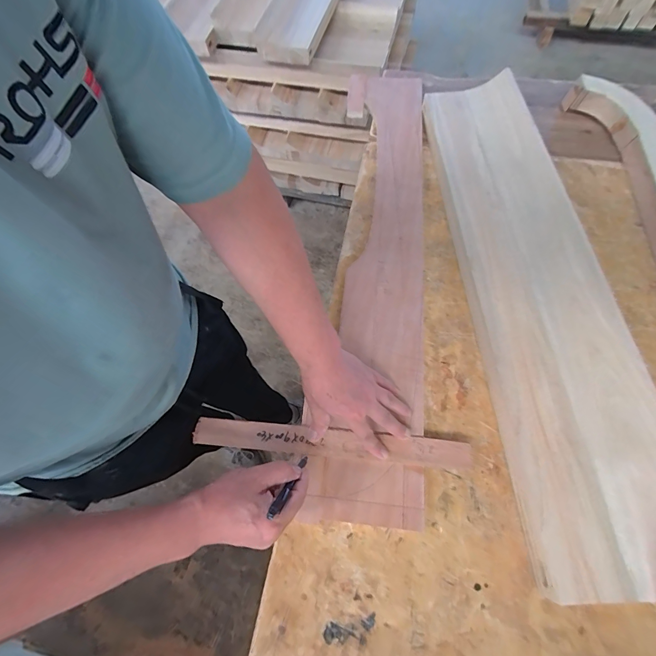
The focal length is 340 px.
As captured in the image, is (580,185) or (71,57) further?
(580,185)

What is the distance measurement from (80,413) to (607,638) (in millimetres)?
613

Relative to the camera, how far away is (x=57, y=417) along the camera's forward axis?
0.765 feet

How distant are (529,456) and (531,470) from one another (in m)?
0.018

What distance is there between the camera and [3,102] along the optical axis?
15.6 centimetres

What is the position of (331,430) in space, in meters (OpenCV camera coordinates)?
(0.004, 0.147, 0.492)

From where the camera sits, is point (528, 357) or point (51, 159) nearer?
point (51, 159)

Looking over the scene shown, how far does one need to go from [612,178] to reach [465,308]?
0.450m

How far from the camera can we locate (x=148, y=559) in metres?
0.318

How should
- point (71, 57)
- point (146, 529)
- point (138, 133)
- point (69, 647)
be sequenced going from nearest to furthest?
1. point (71, 57)
2. point (138, 133)
3. point (146, 529)
4. point (69, 647)

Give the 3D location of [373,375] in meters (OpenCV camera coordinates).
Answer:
(0.065, 0.068, 0.488)

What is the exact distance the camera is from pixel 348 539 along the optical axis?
45.3 centimetres

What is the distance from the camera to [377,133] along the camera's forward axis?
2.543ft

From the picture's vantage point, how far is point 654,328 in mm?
563

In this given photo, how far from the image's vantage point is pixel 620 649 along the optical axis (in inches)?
15.71

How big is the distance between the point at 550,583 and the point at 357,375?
1.082ft

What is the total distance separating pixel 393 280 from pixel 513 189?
28.6 cm

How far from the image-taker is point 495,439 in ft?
1.629

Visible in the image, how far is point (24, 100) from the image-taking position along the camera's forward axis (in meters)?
0.163

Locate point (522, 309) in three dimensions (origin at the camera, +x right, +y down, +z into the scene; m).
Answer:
(0.303, -0.029, 0.535)

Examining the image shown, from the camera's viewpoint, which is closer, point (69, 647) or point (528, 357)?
point (528, 357)

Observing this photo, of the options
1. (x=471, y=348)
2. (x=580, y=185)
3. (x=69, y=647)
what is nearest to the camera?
(x=471, y=348)

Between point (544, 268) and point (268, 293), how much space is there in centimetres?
45.3
